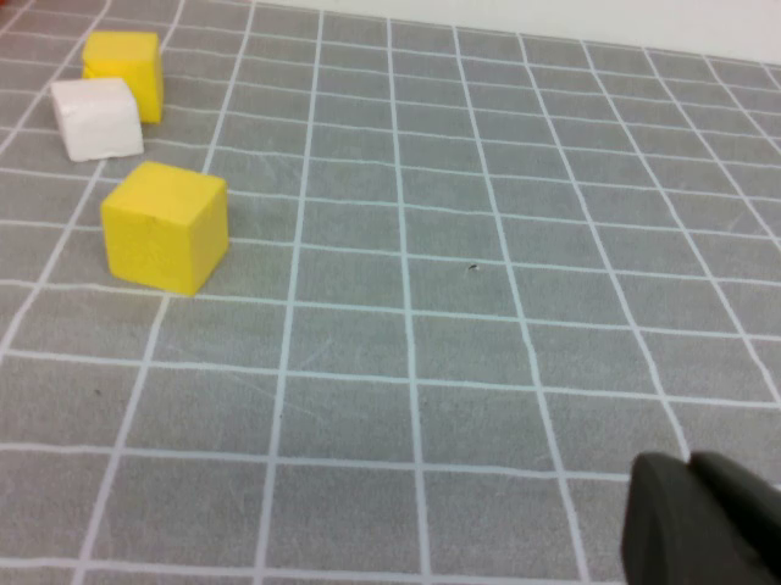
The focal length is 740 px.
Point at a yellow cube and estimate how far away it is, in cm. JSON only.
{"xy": [166, 216], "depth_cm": 27.7}
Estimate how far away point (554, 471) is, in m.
0.255
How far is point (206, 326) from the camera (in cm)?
28.6
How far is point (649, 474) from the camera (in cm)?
10.9
